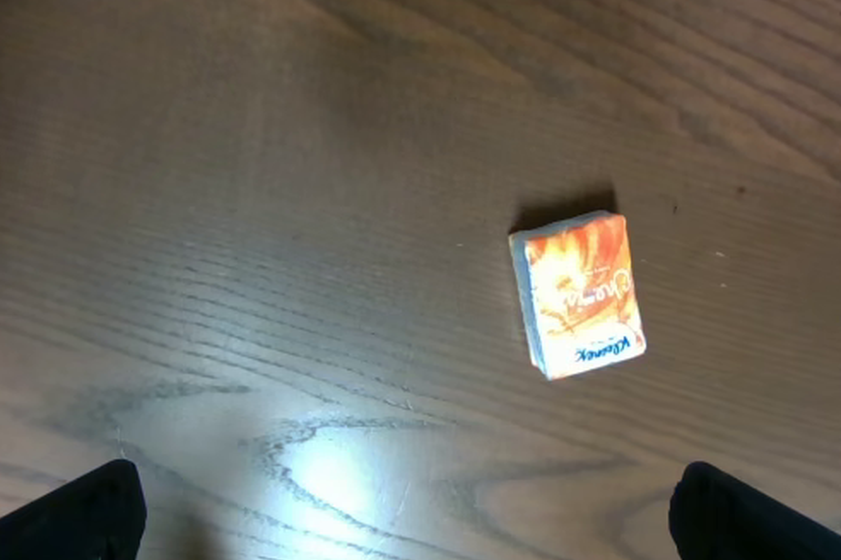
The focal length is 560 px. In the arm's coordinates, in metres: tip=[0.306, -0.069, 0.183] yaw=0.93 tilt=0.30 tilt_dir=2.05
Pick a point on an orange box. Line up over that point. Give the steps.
Orange box: pixel (570, 255)
Spot straight below the gripper: (353, 291)
Gap right in the image: about 0.100 m
Gap up in the image: about 0.021 m
Image right, in the arm's axes = (cos(yaw), sin(yaw)) = (cos(0.93), sin(0.93)) = (0.598, 0.802)
Image up, in the arm's axes = (-sin(yaw), cos(yaw)) = (-0.802, 0.598)
Move = gap right * image right + gap up * image up = 0.100 * (0.598, 0.802) + 0.021 * (-0.802, 0.598) = (0.043, 0.093) m
New position = tip + move = (0.306, -0.069) + (0.043, 0.093) = (0.349, 0.024) m
Distance to move = sqrt(0.043^2 + 0.093^2) = 0.102 m
Lined up already (within 0.02 m)? 0.102 >= 0.02, so no
